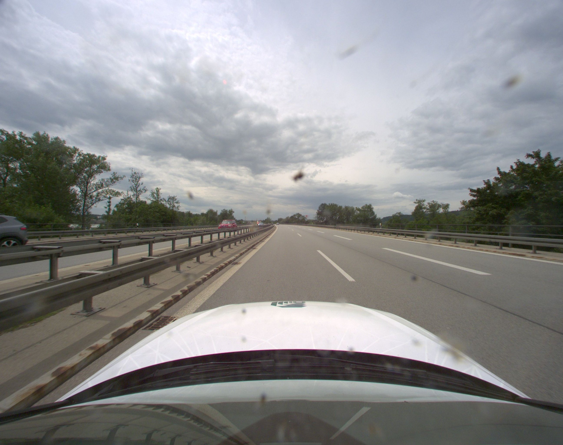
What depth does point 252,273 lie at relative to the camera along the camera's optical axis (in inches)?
246

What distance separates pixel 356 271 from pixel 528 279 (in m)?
3.94

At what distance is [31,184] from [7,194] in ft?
96.4

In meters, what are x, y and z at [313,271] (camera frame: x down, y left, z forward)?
(1.49, -0.83, 6.28)

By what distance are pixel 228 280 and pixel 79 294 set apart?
3.21 m

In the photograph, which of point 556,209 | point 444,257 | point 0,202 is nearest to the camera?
point 444,257

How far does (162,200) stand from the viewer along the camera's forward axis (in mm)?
76056

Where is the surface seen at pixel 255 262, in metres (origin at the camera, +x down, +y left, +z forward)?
(1.55, 1.12, 8.01)

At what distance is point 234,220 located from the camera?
98.8 ft

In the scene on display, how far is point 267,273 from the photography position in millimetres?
6192

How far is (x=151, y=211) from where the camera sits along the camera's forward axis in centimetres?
5313

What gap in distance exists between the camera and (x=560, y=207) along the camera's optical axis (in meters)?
16.8

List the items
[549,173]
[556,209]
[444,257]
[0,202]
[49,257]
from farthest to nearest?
1. [0,202]
2. [549,173]
3. [556,209]
4. [444,257]
5. [49,257]

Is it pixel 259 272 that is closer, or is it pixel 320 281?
pixel 320 281

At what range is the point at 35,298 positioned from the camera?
2266mm

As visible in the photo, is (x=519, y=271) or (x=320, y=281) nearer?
(x=320, y=281)

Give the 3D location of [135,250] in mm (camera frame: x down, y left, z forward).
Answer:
(1191, 6087, 8565)

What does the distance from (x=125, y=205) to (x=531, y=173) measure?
84.8 metres

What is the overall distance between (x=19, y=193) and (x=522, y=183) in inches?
3603

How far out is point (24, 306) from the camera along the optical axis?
86.4 inches

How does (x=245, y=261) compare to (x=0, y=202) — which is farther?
(x=0, y=202)

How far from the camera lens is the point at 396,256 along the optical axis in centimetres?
873

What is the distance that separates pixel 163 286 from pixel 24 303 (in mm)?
2460
